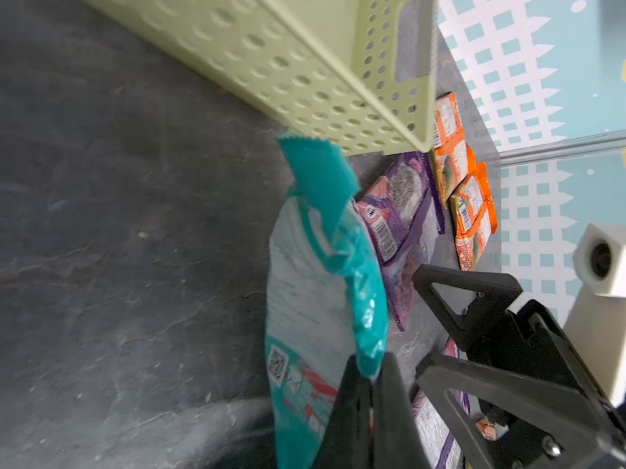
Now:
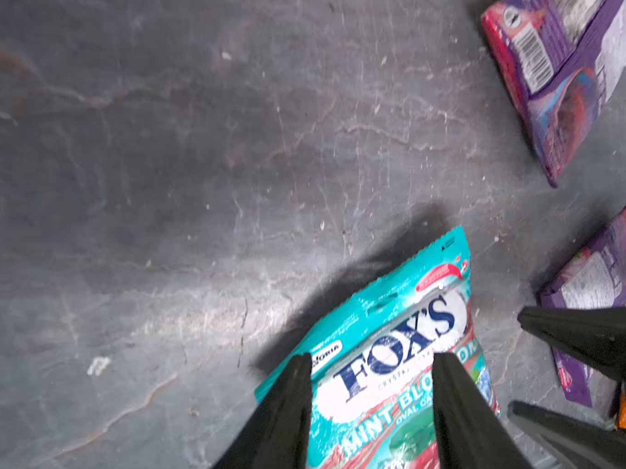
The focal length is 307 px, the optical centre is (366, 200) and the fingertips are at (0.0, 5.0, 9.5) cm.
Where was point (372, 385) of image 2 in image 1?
out of view
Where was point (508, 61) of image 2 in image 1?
[369, 240]
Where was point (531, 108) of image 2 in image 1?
[384, 272]
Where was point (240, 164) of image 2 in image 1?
[131, 340]
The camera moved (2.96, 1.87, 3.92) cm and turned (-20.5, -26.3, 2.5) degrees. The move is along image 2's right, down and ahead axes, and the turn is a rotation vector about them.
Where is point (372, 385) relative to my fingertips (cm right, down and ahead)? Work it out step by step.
Same point in image 1: out of view, so can't triangulate
Estimated depth ≈ 16.3 cm
Right of the camera ≈ 0.3 cm
Down from the camera ≈ 9.2 cm
From the fingertips = (right, down, depth) − fingertips = (0.3, 9.2, 16.3) − (0.0, 5.0, 9.5) = (0.3, 4.2, 6.8) cm
Is that point where the fingertips would close? no
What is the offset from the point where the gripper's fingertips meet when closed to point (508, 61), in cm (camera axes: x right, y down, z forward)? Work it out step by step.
Same point in image 1: (369, 240)
Lens distortion: small, but non-square pixels can throw off triangulation
Estimated depth ≈ 19.0 cm
Right of the camera ≈ 8.8 cm
Down from the camera ≈ -8.1 cm
From the fingertips = (right, down, depth) − fingertips = (8.8, -8.1, 19.0) − (0.0, 5.0, 9.5) = (8.8, -13.1, 9.5) cm
Is that point where the fingertips would close? no
